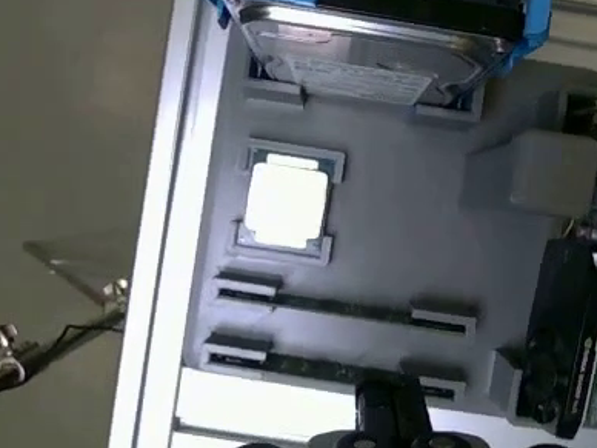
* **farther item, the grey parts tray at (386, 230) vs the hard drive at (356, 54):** grey parts tray
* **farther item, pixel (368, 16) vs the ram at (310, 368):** ram at (310, 368)
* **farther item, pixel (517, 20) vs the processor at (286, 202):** processor at (286, 202)
